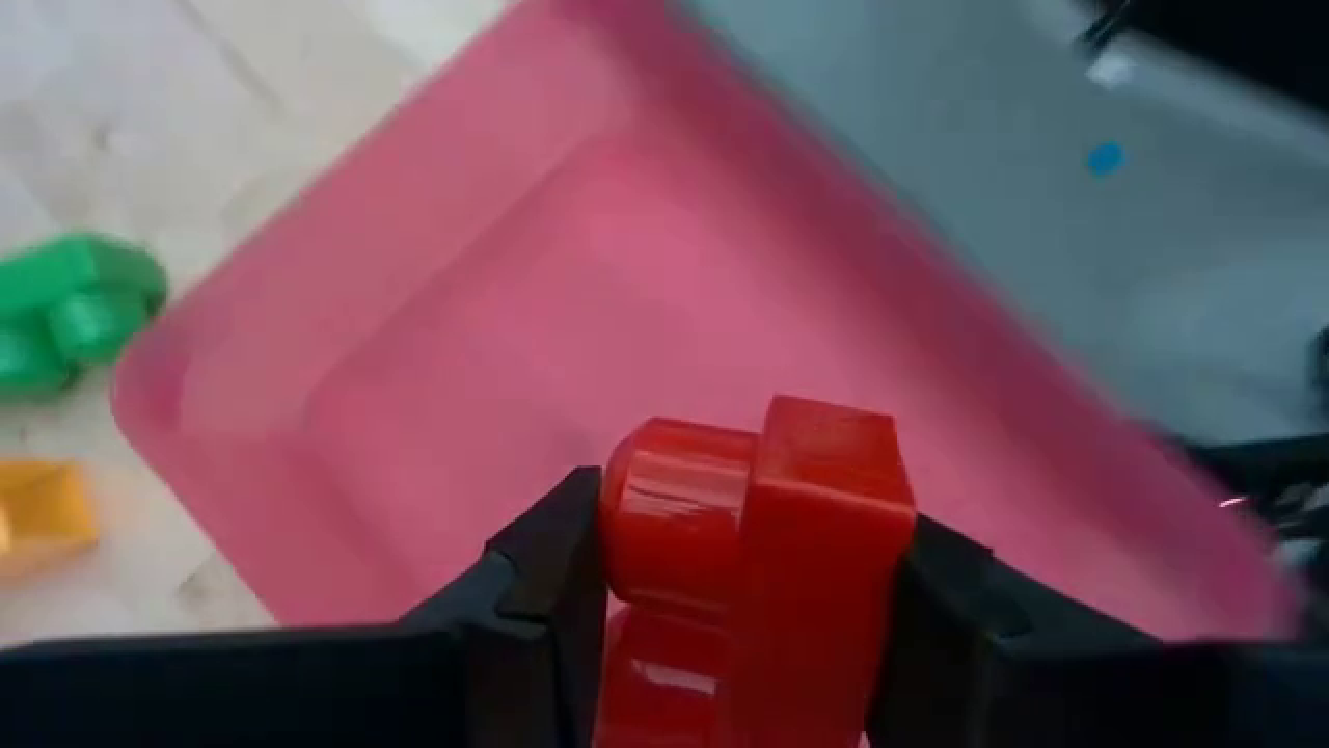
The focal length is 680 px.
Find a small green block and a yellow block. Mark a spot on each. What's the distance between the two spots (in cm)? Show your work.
Small green block: pixel (86, 281), depth ≈ 22.5 cm
Yellow block: pixel (48, 528), depth ≈ 22.6 cm
Offset in the image plane ≈ 8.5 cm
Depth offset = 22.6 - 22.5 = 0.1 cm
Distance = √(offset in the image plane² + depth offset²) = √(8.5² + 0.1²) = 8.5 cm
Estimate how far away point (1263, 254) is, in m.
1.165
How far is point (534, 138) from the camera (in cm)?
24.7
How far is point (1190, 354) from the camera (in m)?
1.138
